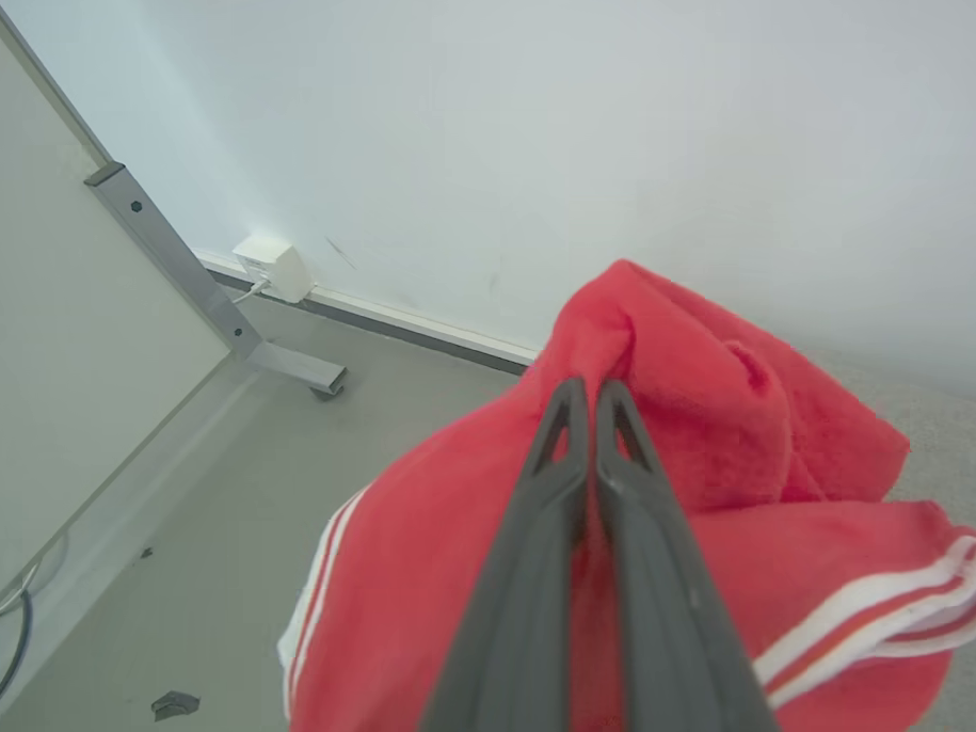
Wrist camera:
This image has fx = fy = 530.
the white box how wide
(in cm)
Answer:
12.0 centimetres
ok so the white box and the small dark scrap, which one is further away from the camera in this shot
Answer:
the white box
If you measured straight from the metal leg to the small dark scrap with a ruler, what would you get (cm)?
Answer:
52.4 centimetres
